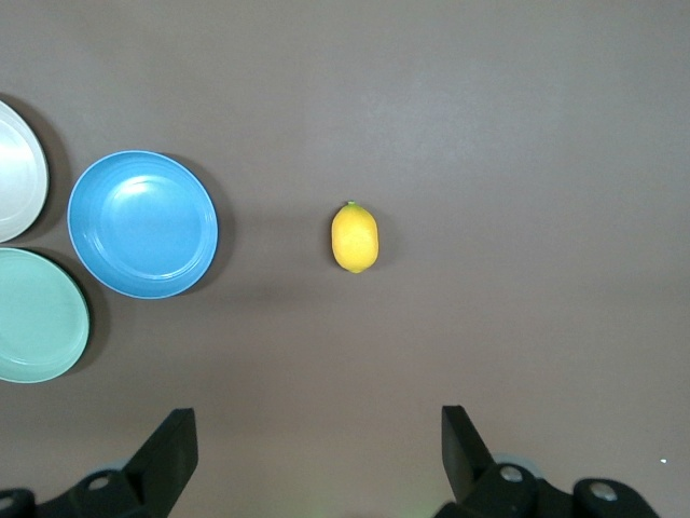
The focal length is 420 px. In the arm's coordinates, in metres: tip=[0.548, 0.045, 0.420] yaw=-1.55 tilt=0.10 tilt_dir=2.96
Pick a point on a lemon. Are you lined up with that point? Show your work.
Lemon: at (353, 229)
Where the gripper would land: (341, 246)
Gap right in the image ≈ 0.014 m
Gap up in the image ≈ 0.022 m
Image right, in the arm's axes = (cos(yaw), sin(yaw)) = (cos(-1.55), sin(-1.55)) = (0.021, -1.000)
Image up, in the arm's axes = (-sin(yaw), cos(yaw)) = (1.000, 0.021)
Move = gap right * image right + gap up * image up = 0.014 * (0.021, -1.000) + 0.022 * (1.000, 0.021) = (0.022, -0.014) m
Target = tip + move = (0.548, 0.045) + (0.022, -0.014) = (0.570, 0.031) m
Length of the move = sqrt(0.022^2 + (-0.014)^2) = 0.026 m
Lined up (within 0.02 m)? 0.026 >= 0.02, so no
